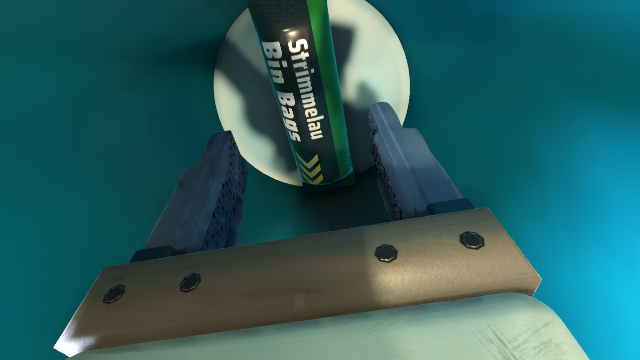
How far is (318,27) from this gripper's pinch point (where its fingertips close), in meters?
0.079

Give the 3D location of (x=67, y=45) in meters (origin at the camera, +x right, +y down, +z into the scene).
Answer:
(-0.103, -0.055, 0.119)

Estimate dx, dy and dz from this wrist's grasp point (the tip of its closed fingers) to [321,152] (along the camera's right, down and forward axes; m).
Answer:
(0.009, -0.001, 0.079)

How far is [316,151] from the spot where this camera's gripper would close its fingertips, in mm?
79

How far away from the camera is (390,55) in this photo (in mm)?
258

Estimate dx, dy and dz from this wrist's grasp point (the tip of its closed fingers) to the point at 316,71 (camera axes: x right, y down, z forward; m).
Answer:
(0.006, -0.051, 0.040)

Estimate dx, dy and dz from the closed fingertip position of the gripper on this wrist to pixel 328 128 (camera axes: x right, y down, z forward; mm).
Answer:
(15, -19, 68)

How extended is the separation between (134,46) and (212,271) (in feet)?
0.488

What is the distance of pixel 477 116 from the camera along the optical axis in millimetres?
177

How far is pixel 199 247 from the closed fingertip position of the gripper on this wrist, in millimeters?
80

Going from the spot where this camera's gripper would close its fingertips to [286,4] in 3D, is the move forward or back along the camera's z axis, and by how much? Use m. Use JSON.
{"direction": "forward", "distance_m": 0.028}

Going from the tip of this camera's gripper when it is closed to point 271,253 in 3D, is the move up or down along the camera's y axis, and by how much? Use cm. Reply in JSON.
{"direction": "down", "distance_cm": 3.7}

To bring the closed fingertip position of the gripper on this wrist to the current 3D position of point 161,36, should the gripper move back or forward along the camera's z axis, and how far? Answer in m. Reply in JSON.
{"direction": "forward", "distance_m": 0.021}

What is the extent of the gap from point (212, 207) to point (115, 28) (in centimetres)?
10.6

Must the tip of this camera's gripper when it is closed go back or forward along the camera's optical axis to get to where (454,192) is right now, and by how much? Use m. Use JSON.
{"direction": "back", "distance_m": 0.067}

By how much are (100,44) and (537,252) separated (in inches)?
8.63

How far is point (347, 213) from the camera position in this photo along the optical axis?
262 mm

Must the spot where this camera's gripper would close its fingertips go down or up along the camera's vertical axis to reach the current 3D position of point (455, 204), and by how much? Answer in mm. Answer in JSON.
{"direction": "down", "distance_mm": 27}

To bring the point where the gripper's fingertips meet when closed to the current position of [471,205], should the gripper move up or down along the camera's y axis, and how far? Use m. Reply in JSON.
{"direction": "down", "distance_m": 0.027}

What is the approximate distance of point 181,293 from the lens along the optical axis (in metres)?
0.062
